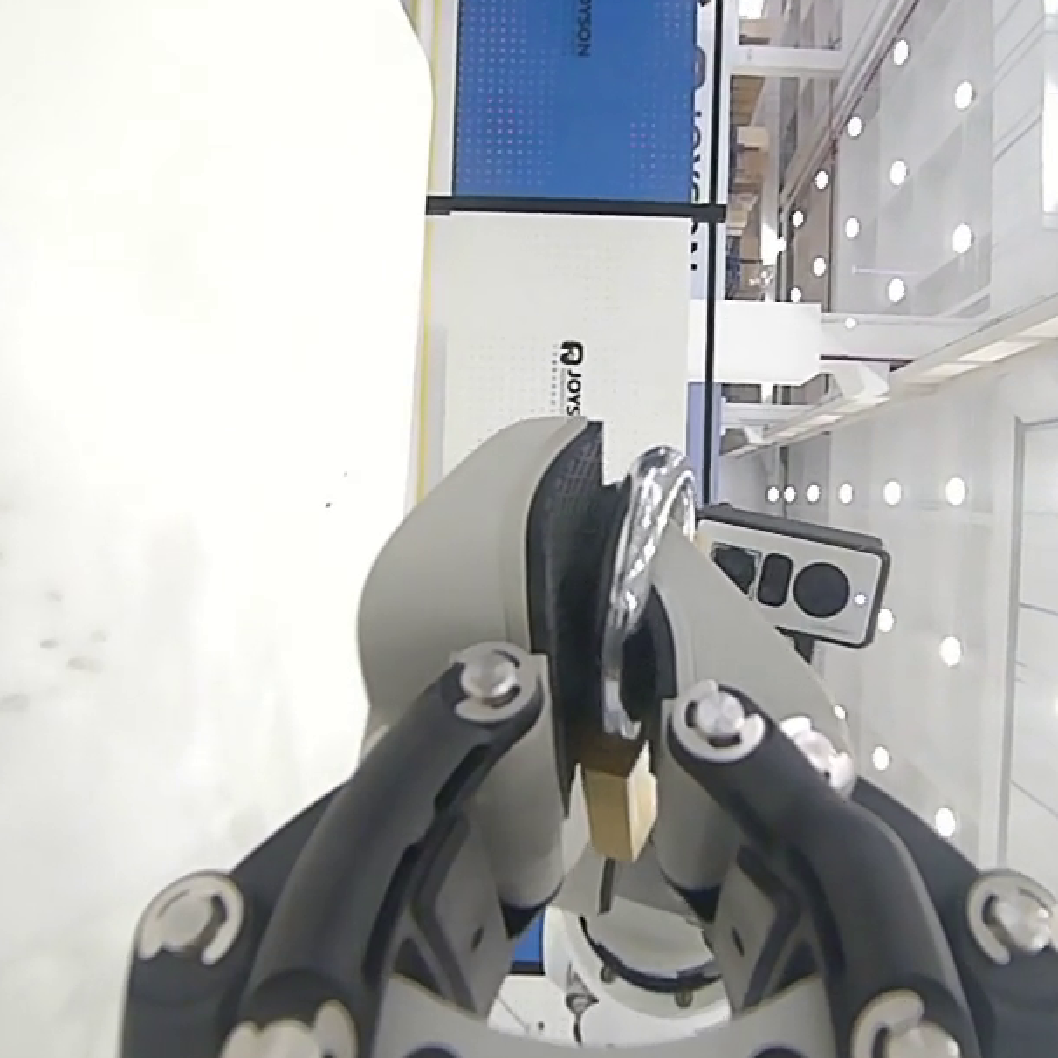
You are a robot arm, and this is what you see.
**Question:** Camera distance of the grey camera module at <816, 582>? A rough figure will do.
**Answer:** Looks like 27 centimeters.

